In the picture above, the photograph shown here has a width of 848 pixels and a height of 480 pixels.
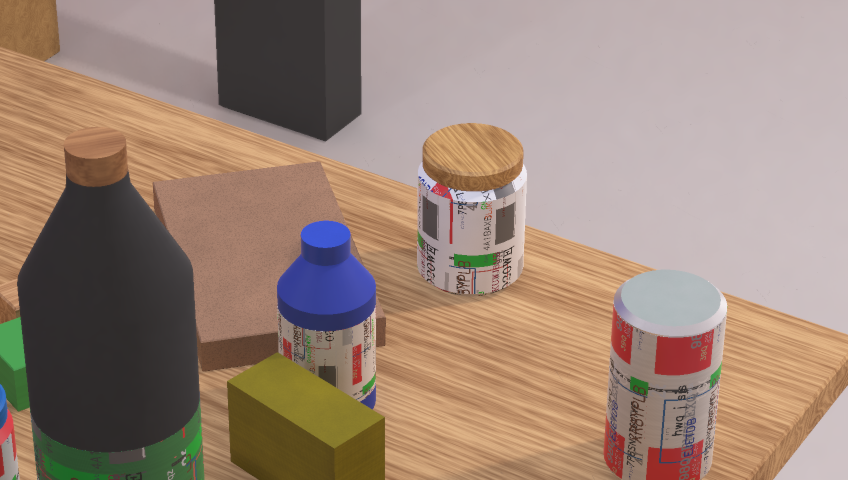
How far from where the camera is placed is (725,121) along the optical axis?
3.012 meters

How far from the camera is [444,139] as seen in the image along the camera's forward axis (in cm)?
154.4

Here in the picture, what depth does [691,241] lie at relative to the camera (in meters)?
2.774

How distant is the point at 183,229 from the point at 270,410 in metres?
0.261

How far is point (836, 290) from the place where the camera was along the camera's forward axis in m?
2.691

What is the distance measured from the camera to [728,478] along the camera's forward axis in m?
1.406

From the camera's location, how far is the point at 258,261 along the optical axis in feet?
5.101

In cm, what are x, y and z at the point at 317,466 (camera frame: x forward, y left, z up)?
(134.9, 6.2, -13.1)

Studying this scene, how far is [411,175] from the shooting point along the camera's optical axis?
113.90 inches

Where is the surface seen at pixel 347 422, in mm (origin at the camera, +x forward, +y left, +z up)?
(1349, 44, -106)

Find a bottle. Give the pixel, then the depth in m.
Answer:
(109, 330), 1.133 m

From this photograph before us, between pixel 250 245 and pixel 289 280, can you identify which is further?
pixel 250 245

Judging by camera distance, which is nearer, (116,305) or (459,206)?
(116,305)

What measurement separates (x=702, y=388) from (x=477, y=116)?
168.3 centimetres

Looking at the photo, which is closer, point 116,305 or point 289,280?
point 116,305

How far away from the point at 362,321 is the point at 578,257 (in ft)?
0.806

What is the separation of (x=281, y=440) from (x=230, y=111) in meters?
1.689

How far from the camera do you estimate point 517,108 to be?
9.957 ft
